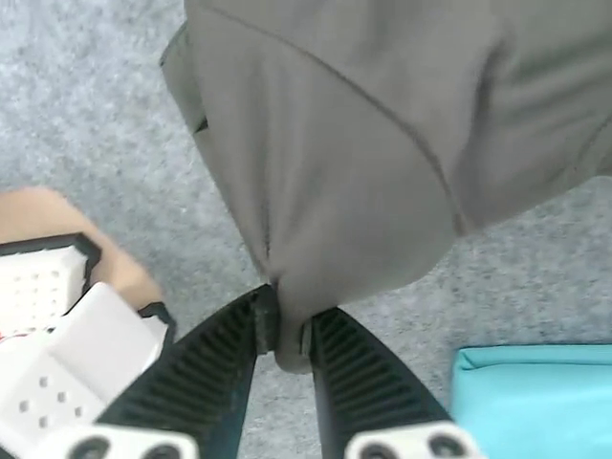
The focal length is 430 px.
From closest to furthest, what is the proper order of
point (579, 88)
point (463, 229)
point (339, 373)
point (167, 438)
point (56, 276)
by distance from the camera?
point (167, 438) → point (339, 373) → point (579, 88) → point (463, 229) → point (56, 276)

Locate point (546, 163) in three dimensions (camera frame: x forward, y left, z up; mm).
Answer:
(168, -90, 26)

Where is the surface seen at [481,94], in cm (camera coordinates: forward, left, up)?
(15.9, -6.1, 5.0)

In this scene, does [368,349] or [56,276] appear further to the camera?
[56,276]

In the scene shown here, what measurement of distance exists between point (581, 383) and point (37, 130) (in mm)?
290

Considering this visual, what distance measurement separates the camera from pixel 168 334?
0.237m

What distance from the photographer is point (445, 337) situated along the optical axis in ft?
0.759

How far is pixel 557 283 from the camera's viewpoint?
0.695ft

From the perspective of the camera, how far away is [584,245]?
0.201 meters

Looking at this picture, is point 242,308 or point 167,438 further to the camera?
point 242,308

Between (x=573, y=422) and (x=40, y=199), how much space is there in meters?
0.298

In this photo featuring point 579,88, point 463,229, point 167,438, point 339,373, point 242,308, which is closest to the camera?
point 167,438

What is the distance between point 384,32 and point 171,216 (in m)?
0.126

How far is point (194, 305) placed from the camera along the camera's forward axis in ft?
0.749

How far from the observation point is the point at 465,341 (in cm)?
23.2

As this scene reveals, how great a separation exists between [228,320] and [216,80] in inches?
3.53

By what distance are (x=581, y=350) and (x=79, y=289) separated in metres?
0.261

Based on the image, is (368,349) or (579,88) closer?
(368,349)

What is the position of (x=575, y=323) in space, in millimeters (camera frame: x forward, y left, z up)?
(221, -133, -48)

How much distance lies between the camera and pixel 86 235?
0.221 metres

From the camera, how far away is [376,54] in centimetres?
15.6

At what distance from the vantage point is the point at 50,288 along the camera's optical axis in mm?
214

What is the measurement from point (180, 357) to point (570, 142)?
0.158 meters
